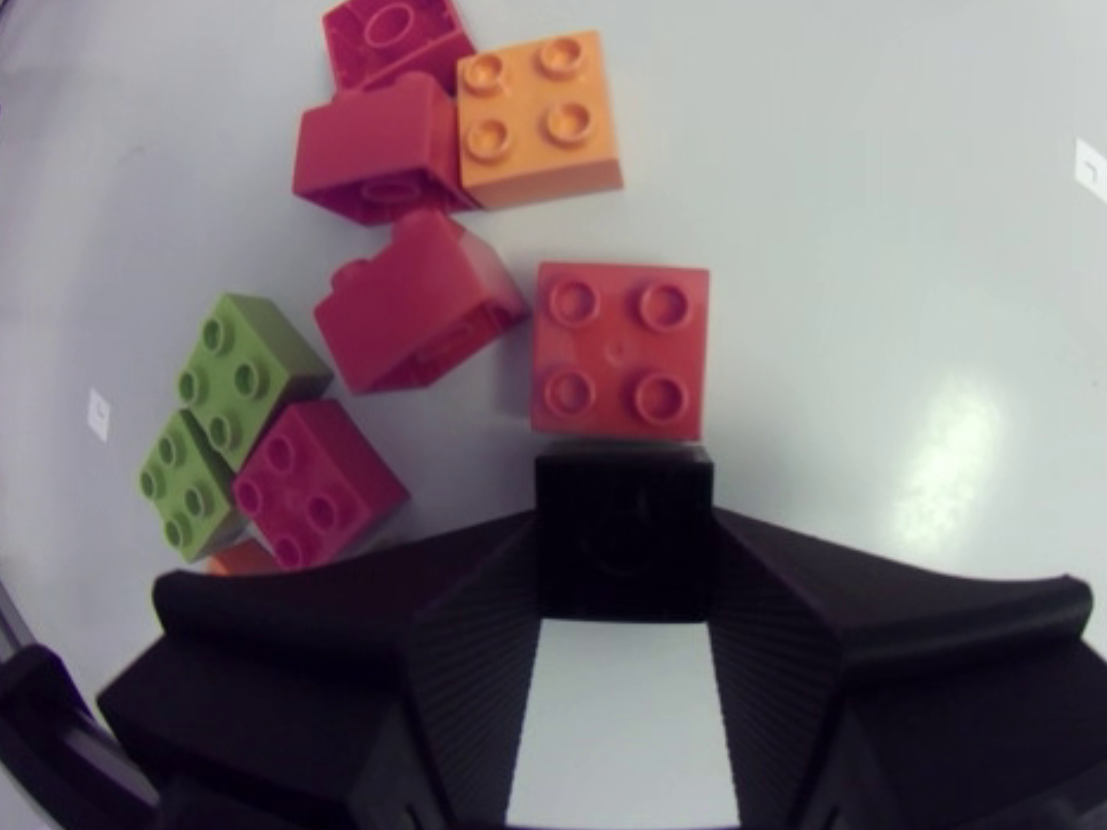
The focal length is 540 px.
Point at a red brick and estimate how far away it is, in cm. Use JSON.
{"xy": [622, 347], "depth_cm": 9.6}
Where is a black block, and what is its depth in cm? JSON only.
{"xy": [622, 530], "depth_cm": 9.1}
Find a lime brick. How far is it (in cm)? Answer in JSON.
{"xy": [214, 418], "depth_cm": 10.2}
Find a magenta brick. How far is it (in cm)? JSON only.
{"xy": [321, 482], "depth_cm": 10.1}
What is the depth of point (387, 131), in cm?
8.6
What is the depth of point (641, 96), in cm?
11.4
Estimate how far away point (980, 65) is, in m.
0.108
